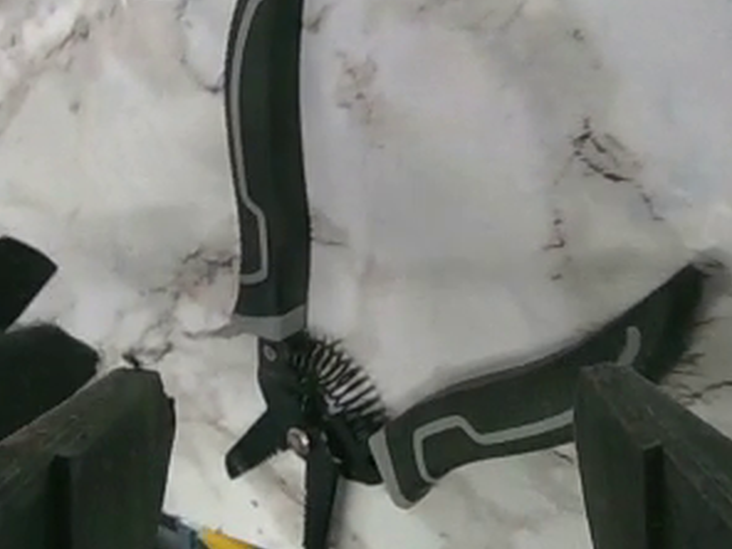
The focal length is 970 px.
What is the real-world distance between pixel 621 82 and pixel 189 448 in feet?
0.708

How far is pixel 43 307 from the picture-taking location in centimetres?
37.4

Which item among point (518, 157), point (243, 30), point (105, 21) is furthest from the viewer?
point (105, 21)

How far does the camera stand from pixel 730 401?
171 millimetres

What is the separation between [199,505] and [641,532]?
0.830 feet

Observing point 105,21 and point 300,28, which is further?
point 105,21

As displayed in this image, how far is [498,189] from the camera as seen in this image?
0.631 feet

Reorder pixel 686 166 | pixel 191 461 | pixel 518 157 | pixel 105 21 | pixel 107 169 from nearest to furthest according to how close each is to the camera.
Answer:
pixel 686 166
pixel 518 157
pixel 105 21
pixel 107 169
pixel 191 461

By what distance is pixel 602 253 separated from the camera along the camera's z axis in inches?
7.08

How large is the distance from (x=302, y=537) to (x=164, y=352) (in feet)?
0.250

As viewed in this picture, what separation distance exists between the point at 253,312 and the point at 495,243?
0.258 ft

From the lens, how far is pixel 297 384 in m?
0.259

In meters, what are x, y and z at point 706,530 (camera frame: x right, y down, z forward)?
(0.031, 0.023, 0.086)

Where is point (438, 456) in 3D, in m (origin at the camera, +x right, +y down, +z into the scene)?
(0.017, 0.041, 0.221)

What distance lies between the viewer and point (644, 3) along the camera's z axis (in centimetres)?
15.6

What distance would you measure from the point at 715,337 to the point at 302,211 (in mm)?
106

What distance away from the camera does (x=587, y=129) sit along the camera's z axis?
172mm

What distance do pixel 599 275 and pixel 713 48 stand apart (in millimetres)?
49

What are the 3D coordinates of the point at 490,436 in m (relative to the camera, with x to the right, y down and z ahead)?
(0.027, 0.034, 0.206)

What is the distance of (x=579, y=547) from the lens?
0.213m

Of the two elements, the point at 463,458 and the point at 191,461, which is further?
the point at 191,461

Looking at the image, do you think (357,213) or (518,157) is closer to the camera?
(518,157)

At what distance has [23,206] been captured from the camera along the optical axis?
35.5cm
